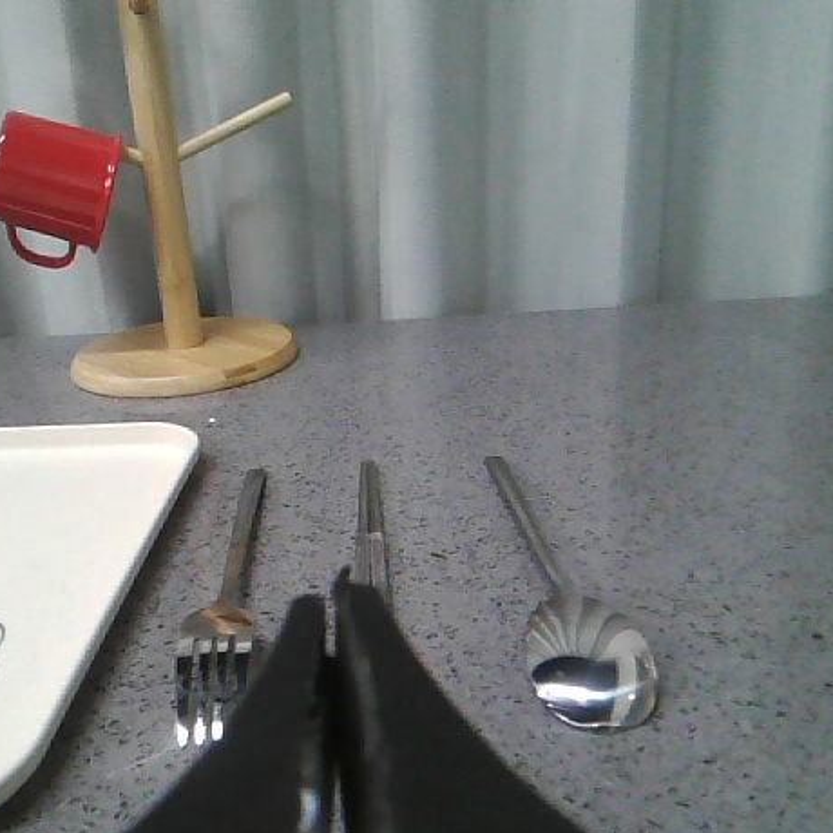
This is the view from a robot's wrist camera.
- Sliding the camera sideways to get the fork at pixel x=214, y=634 out of the shot quickest, which way should it move, right or left?
= right
- Which way would a fan aimed from the fork at pixel x=214, y=634 at the spoon at pixel x=589, y=660 push the air, left or right as seen by the camera?
= right
- To stop the spoon at pixel x=589, y=660 from being pushed sideways into the handle at pixel x=256, y=480, which side of the spoon at pixel x=589, y=660 should a stopper go on, right or left, as the camera sees it?
= left
- Which half of the photo would a careless crop have to discard to lose the handle at pixel x=256, y=480, left or right?
= left
